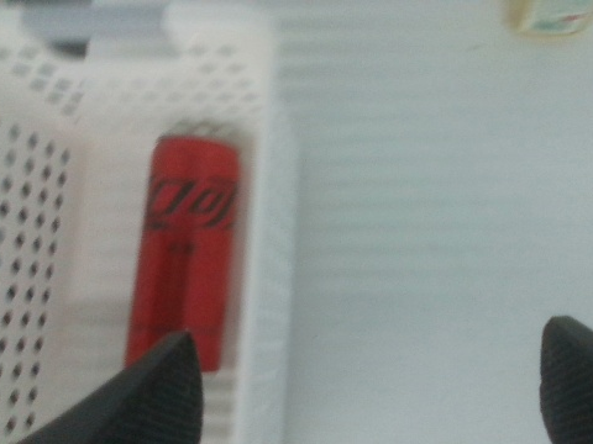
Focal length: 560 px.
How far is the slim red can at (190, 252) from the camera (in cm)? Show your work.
Actual size ≈ 5.2 cm
Endpoints: (140, 246), (231, 258)
Apparent size = √((231 − 140)² + (258 − 246)²) = 92 px
Depth = focal length × actual size ÷ apparent size = 560 × 5.2 ÷ 92 = 31.7 cm
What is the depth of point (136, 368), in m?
0.098
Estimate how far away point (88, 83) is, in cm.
32.8
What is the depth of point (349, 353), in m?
0.376
